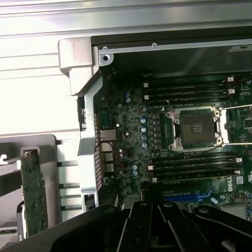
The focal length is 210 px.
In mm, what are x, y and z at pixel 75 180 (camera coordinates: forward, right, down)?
(375, -90, 98)

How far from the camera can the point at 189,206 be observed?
1.130ft

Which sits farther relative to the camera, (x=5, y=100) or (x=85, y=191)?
(x=5, y=100)

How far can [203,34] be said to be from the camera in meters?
0.21

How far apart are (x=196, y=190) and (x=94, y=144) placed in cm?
21.8

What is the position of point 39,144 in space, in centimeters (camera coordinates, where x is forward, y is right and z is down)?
(37.5, -15.4, 3.3)

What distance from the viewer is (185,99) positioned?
350mm

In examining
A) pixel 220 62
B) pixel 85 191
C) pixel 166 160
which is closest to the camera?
pixel 85 191

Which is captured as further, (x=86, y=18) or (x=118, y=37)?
(x=86, y=18)

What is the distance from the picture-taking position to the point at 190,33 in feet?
0.68

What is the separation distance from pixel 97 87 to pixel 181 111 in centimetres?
17.7

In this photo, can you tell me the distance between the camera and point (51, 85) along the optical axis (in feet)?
1.26

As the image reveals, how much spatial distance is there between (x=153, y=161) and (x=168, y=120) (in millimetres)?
75

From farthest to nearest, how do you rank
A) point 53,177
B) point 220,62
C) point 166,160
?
point 53,177 > point 166,160 > point 220,62

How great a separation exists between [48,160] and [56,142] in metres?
0.03

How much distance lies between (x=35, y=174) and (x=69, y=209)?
3.77 inches

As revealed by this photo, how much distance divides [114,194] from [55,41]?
11.41 inches

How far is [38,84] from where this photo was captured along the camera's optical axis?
15.15 inches

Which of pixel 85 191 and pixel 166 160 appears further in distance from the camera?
pixel 166 160

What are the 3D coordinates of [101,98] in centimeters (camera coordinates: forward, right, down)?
(28.5, -3.2, -3.7)

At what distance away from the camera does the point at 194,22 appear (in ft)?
1.21

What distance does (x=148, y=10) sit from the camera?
1.230ft

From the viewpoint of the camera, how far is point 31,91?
385 millimetres
